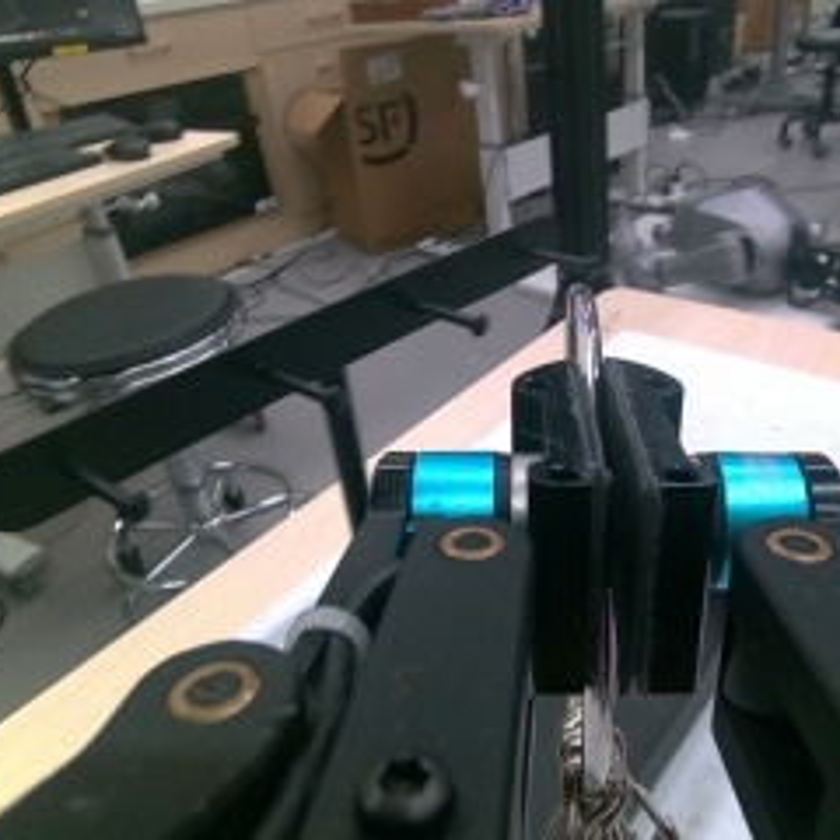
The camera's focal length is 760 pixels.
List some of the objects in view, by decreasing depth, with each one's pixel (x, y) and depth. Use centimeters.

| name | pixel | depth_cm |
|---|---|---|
| brown cardboard box | [397, 148] | 249.3 |
| wooden desk | [509, 169] | 221.2 |
| black computer mouse | [127, 148] | 134.6 |
| black round stool | [99, 344] | 100.0 |

